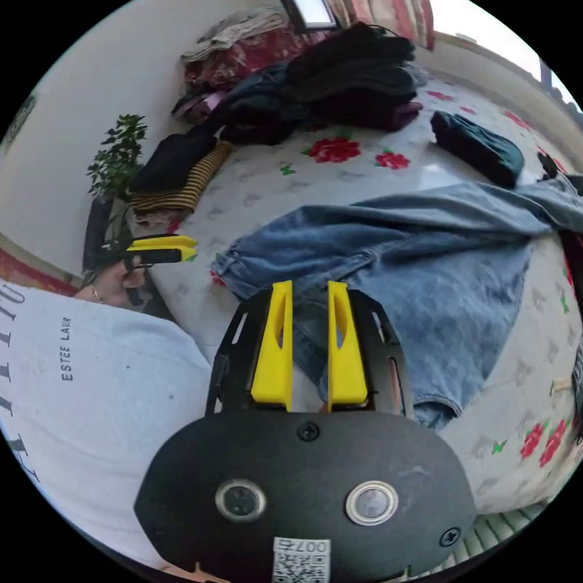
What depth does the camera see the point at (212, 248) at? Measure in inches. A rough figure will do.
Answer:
17 inches
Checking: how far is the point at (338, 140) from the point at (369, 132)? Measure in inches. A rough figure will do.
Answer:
4 inches
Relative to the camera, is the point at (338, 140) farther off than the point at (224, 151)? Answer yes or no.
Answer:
no
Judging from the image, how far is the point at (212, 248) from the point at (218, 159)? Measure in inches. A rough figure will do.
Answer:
16 inches
